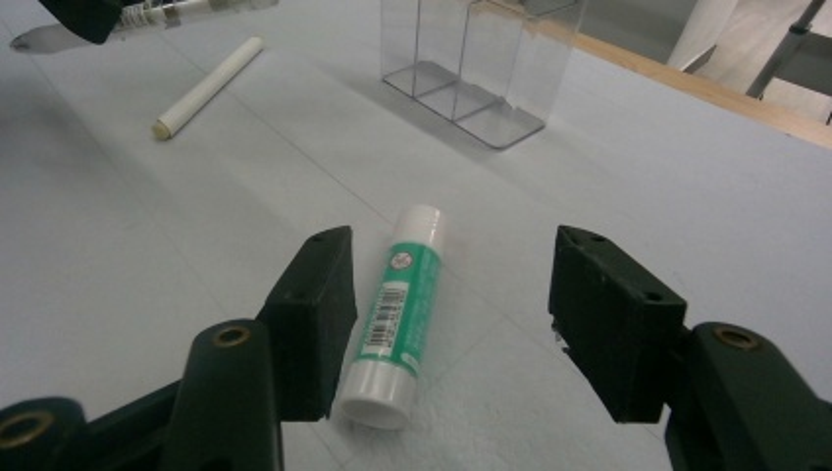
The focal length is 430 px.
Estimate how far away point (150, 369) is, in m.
0.17
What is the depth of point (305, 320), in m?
0.07
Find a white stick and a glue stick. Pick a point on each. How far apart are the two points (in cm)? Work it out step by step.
White stick: pixel (175, 118), depth ~ 26.8 cm
Glue stick: pixel (379, 387), depth ~ 14.0 cm
Gap in the image plane ~ 18.7 cm
Depth gap = 26.8 - 14.0 = 12.8 cm
Distance = sqrt(gap in the image plane**2 + depth gap**2) = sqrt(18.7**2 + 12.8**2) = 22.7 cm
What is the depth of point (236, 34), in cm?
38.5
